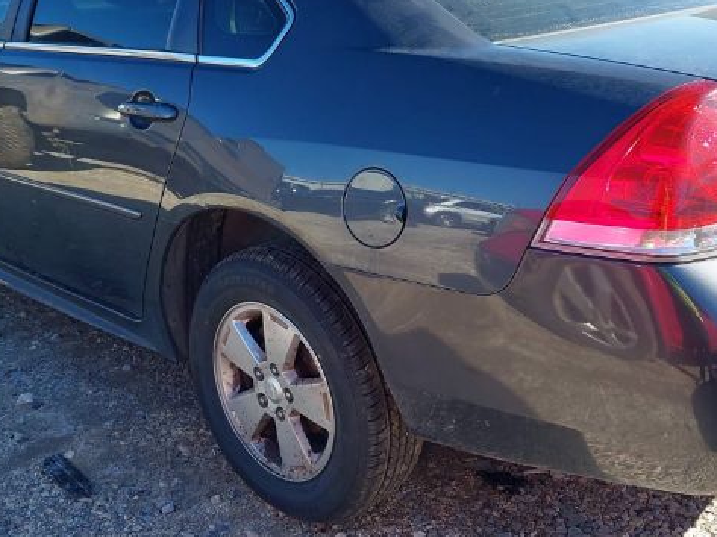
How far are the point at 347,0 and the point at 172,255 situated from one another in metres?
0.90

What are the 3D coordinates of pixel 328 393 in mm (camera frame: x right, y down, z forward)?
(-72, 299, 2483)

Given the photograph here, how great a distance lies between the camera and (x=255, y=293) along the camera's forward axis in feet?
8.31

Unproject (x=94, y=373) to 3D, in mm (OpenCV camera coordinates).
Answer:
(-914, 362, 3587)

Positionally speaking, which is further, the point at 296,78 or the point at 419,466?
the point at 419,466

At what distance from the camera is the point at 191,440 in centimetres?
315

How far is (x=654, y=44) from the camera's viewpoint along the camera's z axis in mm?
2194

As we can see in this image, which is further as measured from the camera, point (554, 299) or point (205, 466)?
point (205, 466)

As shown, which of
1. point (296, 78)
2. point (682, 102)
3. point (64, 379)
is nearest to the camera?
point (682, 102)

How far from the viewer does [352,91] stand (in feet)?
7.42

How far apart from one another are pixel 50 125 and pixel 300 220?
113cm

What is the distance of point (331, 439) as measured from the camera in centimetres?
250

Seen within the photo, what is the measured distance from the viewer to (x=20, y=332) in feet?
12.8

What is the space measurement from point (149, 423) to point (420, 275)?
1442 millimetres

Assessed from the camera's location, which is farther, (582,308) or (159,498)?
(159,498)

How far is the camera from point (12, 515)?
2816 mm

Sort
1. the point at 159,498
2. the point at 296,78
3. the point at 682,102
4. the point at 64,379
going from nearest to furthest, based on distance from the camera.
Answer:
the point at 682,102 → the point at 296,78 → the point at 159,498 → the point at 64,379

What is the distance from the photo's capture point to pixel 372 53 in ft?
7.47

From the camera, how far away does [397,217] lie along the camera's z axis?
2.15 metres

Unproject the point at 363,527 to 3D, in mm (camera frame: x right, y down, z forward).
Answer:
(13, 666, 2692)

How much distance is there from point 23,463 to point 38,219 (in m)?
0.76

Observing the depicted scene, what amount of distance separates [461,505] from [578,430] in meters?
0.77

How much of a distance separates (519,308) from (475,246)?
151mm
